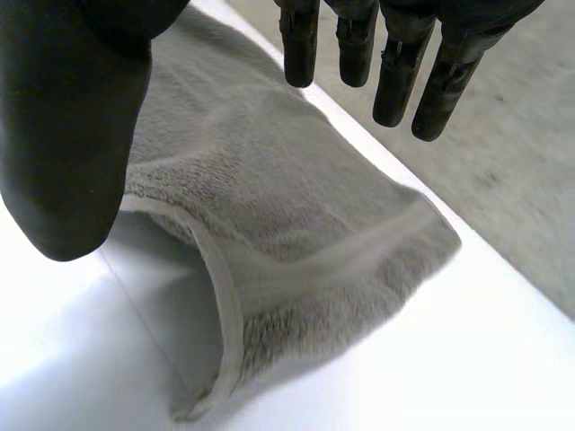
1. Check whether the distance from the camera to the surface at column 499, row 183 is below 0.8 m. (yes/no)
Yes
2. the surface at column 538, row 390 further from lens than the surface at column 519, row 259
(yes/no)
No
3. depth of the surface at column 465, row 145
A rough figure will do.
Approximately 0.56 m
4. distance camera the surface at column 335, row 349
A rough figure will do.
Approximately 0.30 m
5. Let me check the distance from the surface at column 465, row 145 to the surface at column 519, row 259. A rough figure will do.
Approximately 0.20 m
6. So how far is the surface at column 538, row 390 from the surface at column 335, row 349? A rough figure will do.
Approximately 0.25 m
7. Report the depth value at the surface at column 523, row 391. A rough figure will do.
Approximately 0.36 m
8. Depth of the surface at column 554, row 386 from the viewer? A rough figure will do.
Approximately 0.39 m
